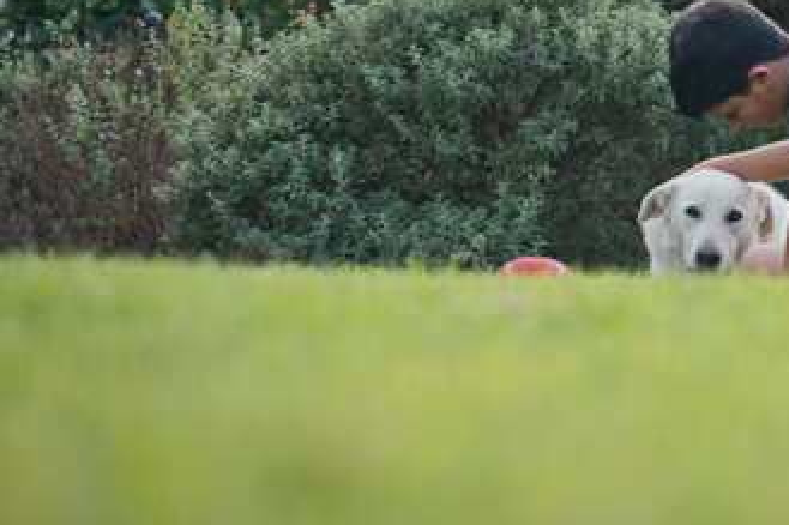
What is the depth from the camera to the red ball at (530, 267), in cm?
1507.4
